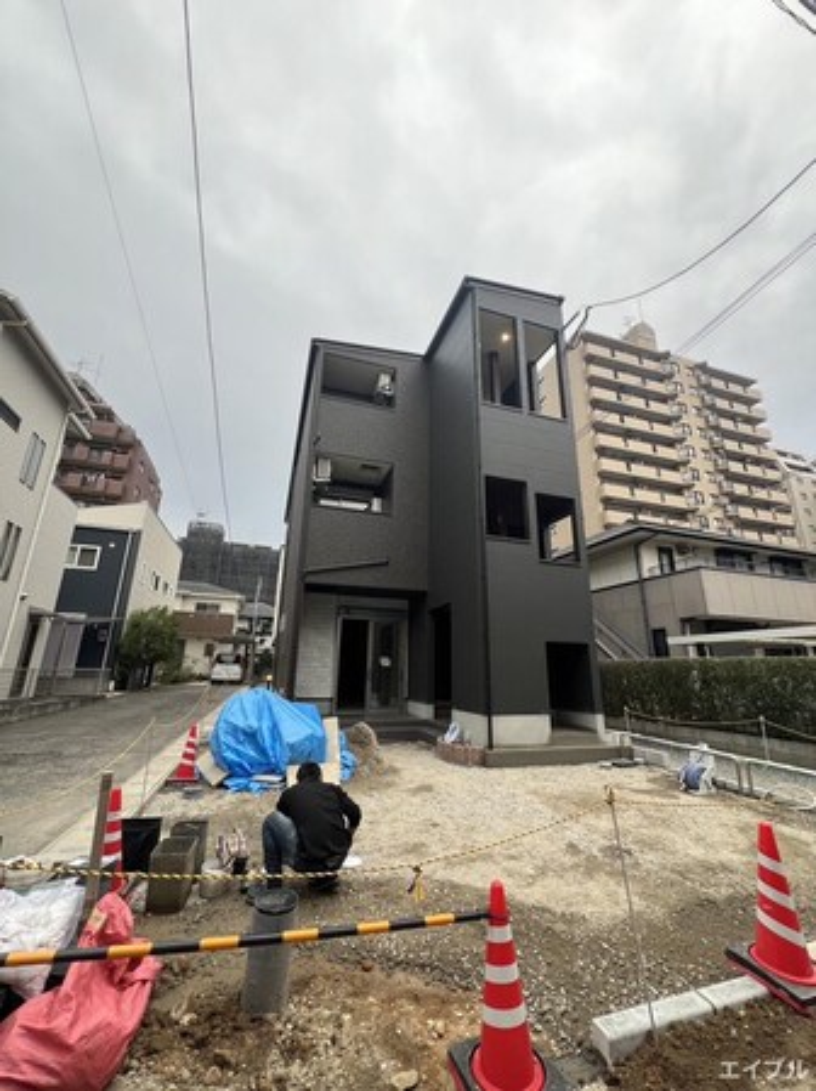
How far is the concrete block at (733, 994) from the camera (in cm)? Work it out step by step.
Edge pixels: (706, 1000), (762, 985)
Actual size: about 30.5 cm
Apparent size = sqrt((762 - 706)^2 + (1000 - 985)^2) = 58 px
Focal length: about 450 px
Depth = focal length * actual size / apparent size = 450 * 30.5 / 58 = 236.6 cm
